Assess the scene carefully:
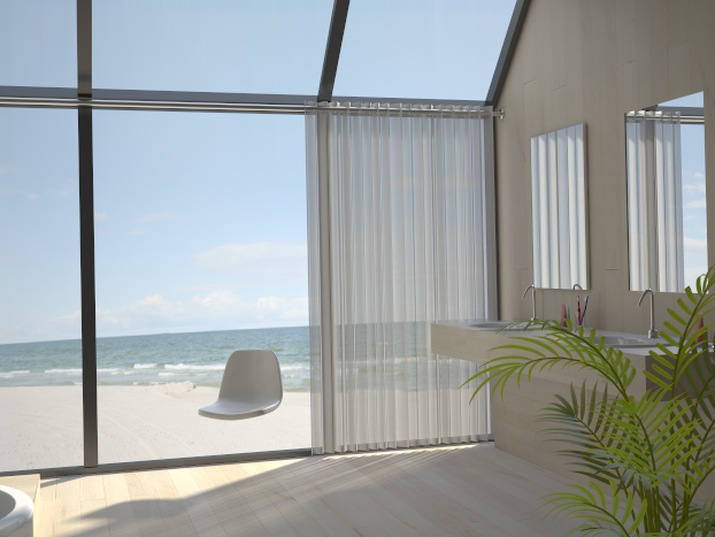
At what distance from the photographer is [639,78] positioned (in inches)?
187

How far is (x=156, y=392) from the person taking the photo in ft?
52.4

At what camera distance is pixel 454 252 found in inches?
244

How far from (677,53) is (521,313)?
6.94 feet

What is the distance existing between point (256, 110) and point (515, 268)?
1.82 metres

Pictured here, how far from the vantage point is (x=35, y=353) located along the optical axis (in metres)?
15.5

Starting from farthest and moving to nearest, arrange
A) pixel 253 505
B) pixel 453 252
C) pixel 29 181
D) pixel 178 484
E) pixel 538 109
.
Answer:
pixel 29 181
pixel 453 252
pixel 538 109
pixel 178 484
pixel 253 505

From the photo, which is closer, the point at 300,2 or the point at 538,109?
the point at 538,109

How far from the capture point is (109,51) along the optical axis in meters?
15.8

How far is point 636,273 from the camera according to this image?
4830 millimetres

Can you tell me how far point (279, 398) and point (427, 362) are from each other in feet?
3.37

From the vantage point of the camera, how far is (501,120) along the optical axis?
6.32 metres

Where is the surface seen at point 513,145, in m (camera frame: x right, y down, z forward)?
(0.95, -0.75, 6.16)

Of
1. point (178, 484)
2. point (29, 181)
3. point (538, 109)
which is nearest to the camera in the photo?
point (178, 484)

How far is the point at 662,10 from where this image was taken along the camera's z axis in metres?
4.54

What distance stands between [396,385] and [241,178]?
10.4m

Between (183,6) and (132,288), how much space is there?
4478mm

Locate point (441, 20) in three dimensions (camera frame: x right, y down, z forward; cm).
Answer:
(136, -400, 1629)

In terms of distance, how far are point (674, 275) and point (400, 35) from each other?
40.7 ft

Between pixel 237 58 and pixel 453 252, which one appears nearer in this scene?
pixel 453 252

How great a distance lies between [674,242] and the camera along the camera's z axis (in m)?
4.51

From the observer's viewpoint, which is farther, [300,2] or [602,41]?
[300,2]

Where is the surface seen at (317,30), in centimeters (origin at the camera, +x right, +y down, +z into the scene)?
(-63, -381, 1627)
